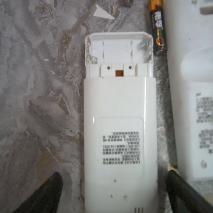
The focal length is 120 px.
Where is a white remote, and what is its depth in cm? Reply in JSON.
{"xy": [120, 129], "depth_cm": 8.3}
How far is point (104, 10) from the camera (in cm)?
10.4
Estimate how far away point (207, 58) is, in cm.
8.1
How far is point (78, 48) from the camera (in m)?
0.10
